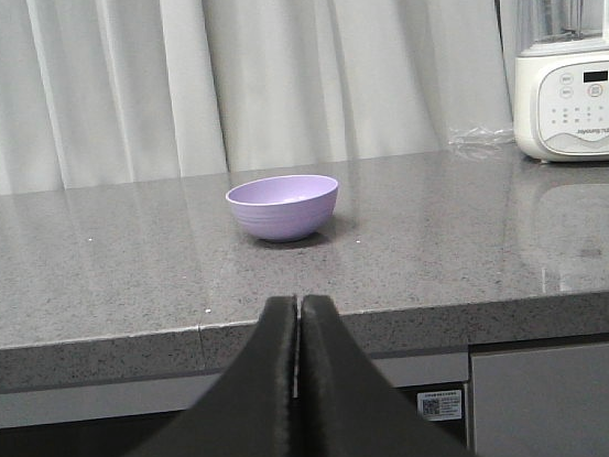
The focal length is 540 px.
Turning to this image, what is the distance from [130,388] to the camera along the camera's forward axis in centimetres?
49.3

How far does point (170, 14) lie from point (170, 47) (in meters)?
0.058

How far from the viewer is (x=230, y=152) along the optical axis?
1.076 metres

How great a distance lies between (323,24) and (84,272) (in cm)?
65.4

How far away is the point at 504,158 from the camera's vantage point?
0.940 meters

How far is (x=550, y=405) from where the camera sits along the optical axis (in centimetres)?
50.3

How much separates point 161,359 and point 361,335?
170 millimetres

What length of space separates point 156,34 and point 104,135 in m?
0.224

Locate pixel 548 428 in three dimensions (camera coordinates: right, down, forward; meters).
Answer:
(0.222, 0.181, 0.511)

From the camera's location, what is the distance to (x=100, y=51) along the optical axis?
1027mm

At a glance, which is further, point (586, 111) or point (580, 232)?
point (586, 111)

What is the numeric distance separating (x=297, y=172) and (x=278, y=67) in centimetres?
20.8

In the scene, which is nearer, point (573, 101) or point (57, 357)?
point (57, 357)

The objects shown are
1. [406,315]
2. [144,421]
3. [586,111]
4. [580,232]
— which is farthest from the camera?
[586,111]

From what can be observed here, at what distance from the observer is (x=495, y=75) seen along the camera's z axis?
3.389ft

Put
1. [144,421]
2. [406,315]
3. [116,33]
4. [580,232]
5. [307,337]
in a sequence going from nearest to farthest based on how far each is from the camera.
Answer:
[307,337], [406,315], [144,421], [580,232], [116,33]

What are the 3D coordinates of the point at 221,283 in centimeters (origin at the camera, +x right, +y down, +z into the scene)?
(-8.2, 5.4, 54.3)

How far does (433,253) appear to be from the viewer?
1.837 ft

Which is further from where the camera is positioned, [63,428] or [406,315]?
[63,428]

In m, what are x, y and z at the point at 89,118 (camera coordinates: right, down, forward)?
(-0.418, -0.215, 1.054)

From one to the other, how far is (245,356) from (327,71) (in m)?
1.000

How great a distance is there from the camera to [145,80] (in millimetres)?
1029

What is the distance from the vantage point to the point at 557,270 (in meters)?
0.494
